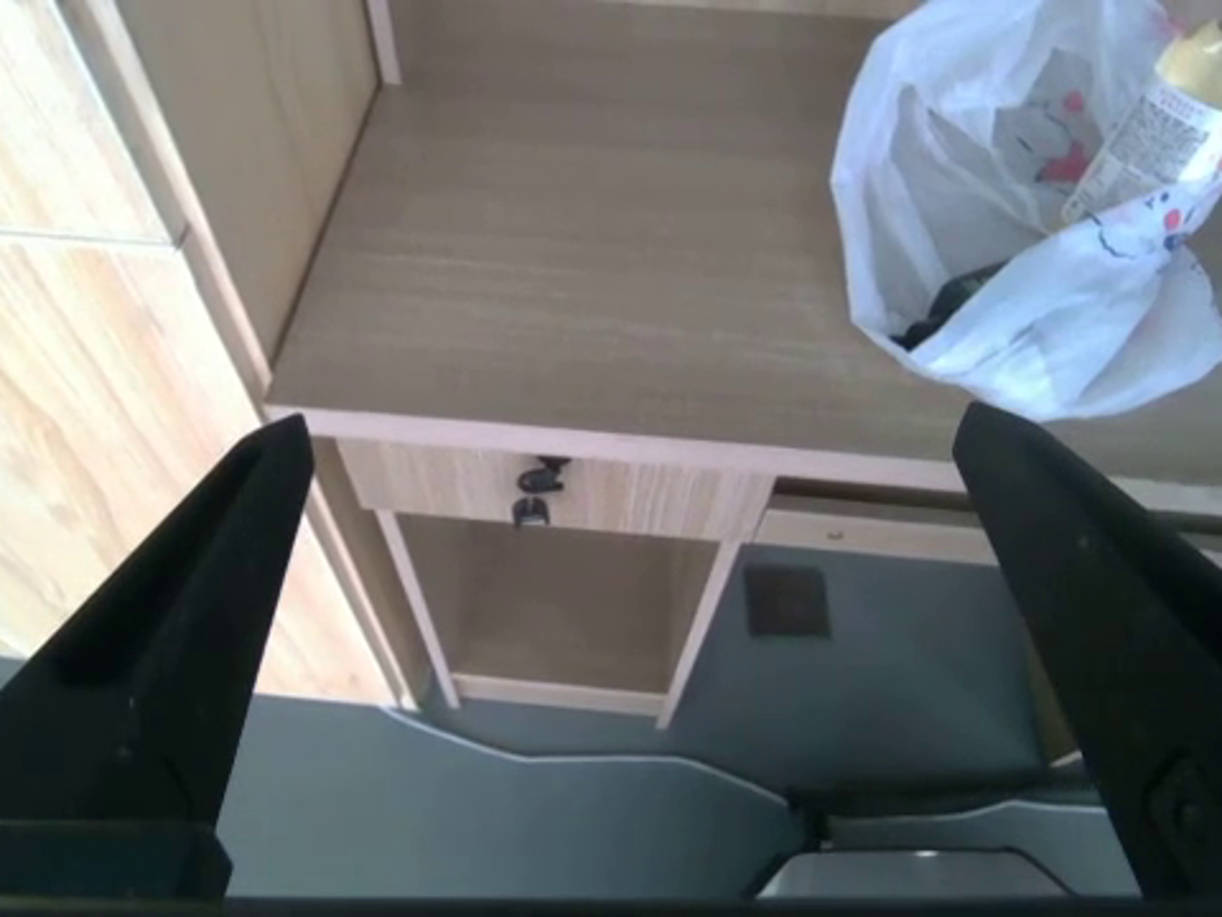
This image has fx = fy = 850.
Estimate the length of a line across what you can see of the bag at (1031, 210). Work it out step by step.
Physical size ≈ 23.1 cm
Edge pixels: (838, 210), (1210, 210)
Apparent size = 1210 − 838 = 372 px
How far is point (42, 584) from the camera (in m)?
0.83
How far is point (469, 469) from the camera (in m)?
0.56
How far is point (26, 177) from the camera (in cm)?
39.2
